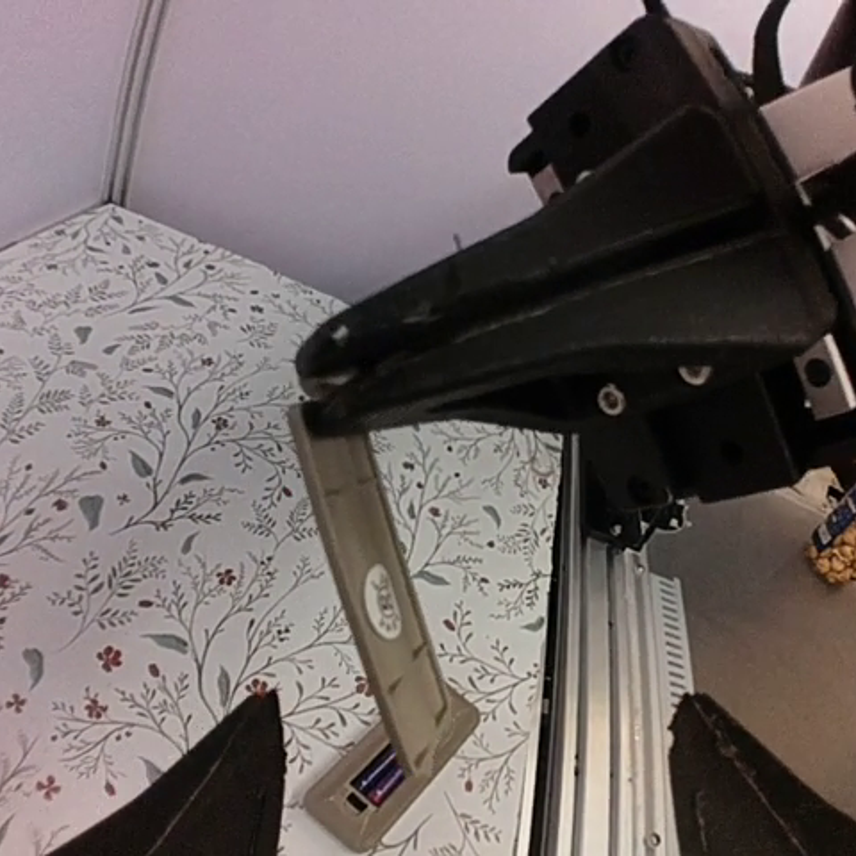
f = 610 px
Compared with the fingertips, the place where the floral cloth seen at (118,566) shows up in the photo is higher.
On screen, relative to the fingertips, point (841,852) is lower.
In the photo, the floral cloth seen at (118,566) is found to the left of the gripper.
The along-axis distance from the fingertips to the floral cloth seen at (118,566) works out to 21.7cm.
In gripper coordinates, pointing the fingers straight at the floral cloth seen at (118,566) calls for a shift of 24.5cm left and 15.7cm down.
